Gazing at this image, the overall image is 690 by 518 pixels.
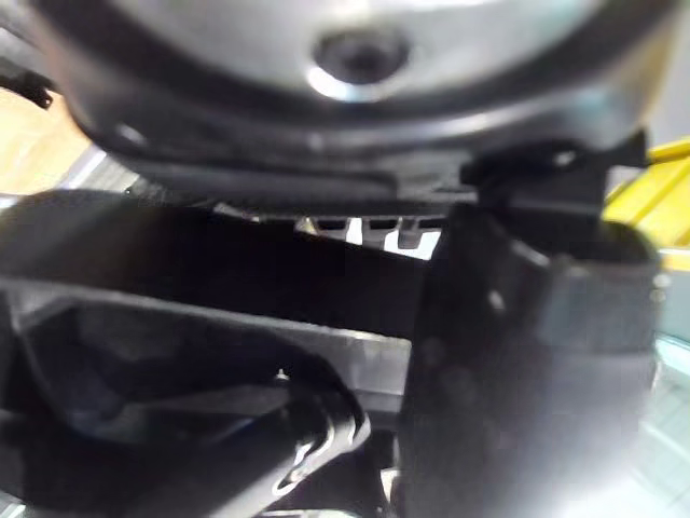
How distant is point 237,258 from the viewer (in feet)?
0.251

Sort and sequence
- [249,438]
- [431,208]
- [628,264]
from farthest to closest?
1. [249,438]
2. [431,208]
3. [628,264]

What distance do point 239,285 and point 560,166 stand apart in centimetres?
6.6

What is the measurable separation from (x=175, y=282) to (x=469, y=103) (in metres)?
0.067

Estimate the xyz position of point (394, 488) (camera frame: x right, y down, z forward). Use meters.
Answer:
(0.010, 0.062, 0.096)

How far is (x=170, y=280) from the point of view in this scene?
0.071 m

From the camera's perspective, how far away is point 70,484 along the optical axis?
7.5 cm

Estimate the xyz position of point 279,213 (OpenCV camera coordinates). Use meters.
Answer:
(-0.018, -0.014, 0.070)

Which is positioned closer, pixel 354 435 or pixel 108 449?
pixel 108 449

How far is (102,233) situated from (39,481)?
6.0 centimetres

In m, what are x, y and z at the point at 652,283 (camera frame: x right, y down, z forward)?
(0.039, 0.001, 0.043)

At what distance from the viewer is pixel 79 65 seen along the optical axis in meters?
0.043

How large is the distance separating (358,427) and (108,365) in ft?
0.241

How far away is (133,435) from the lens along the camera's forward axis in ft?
0.282

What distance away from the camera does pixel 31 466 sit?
7.4cm

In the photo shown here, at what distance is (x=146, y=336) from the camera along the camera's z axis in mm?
82

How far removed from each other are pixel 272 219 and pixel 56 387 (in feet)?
0.224

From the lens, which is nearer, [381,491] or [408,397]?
[408,397]

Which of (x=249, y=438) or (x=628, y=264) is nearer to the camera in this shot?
(x=628, y=264)

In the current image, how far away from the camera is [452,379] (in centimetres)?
5.6

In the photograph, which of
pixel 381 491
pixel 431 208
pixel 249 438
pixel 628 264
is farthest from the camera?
pixel 381 491

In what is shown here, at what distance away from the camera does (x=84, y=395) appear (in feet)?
0.273
